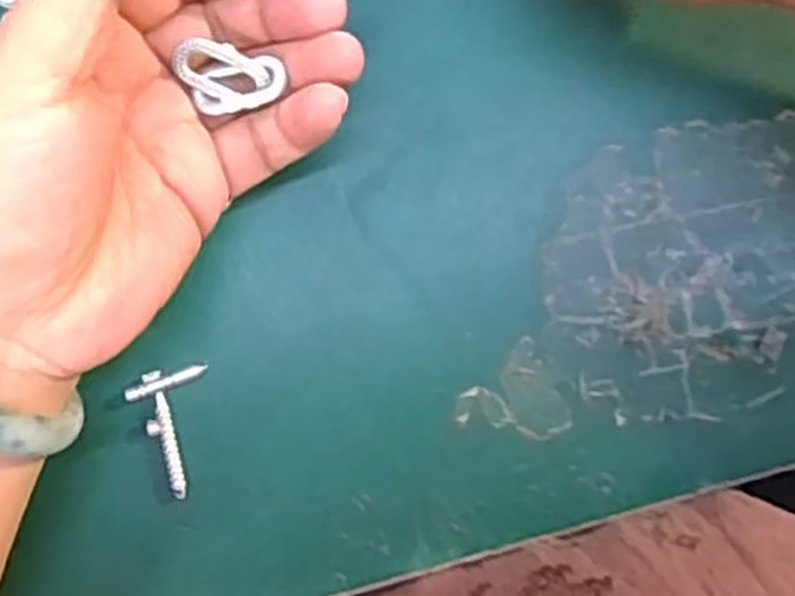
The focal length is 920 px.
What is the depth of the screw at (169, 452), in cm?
26.8
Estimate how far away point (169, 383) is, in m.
0.27
